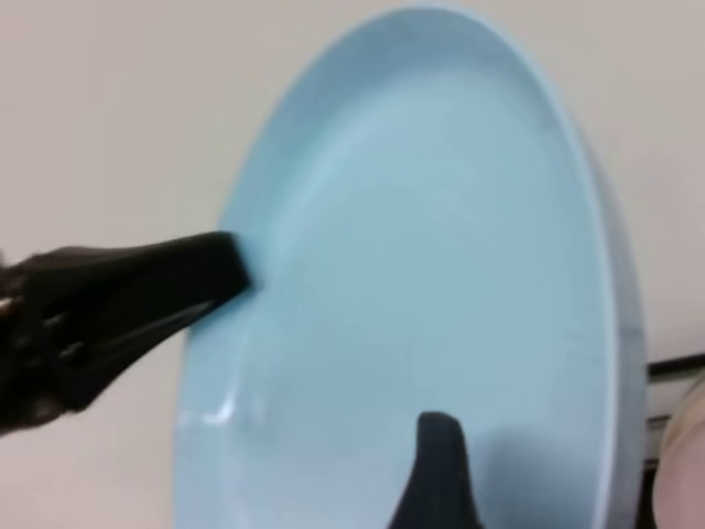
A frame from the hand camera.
the point at x=698, y=422 z-depth:
402 mm
camera-to-point at x=672, y=338 distance:
574 mm
the point at x=187, y=184 distance from lens:
691 mm
the point at x=84, y=190 depth value:
743 mm
the point at x=680, y=362 depth estimate:
574 mm
